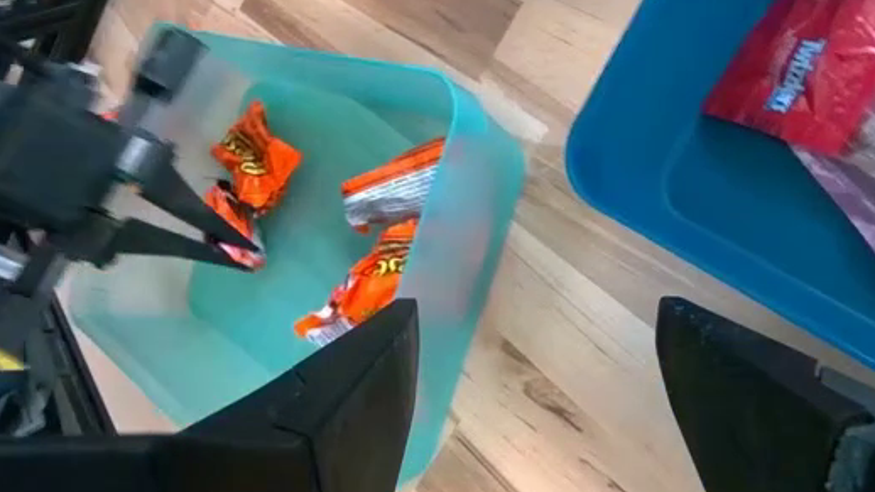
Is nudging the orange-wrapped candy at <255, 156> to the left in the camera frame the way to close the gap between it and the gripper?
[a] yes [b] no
b

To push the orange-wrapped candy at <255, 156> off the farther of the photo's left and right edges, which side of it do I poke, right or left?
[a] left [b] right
a

